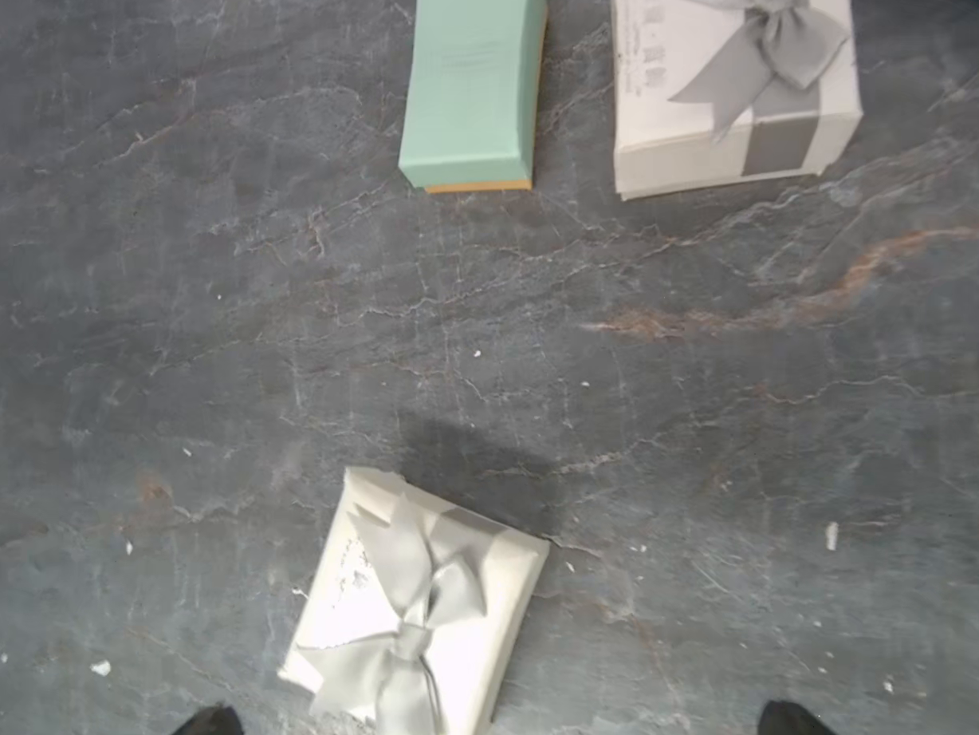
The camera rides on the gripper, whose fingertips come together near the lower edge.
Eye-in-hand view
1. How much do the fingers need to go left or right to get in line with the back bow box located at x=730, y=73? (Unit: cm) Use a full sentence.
The horizontal offset in the image from the tool tip to the back bow box located at x=730, y=73 is 7.1 cm to the right.
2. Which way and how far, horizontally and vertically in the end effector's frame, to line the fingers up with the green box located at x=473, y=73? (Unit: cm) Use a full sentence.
Aligning the claw with the green box located at x=473, y=73 in the gripper's frame takes 1.4 cm to the left and 10.9 cm up.
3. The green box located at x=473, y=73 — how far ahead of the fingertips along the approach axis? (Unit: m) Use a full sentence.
The forward distance from the fingertips along the gripper's axis to the green box located at x=473, y=73 is 0.176 m.
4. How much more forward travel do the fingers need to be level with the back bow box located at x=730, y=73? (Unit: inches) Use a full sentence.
For the fingertips to be even with the back bow box located at x=730, y=73, the arm must advance 5.4 in.
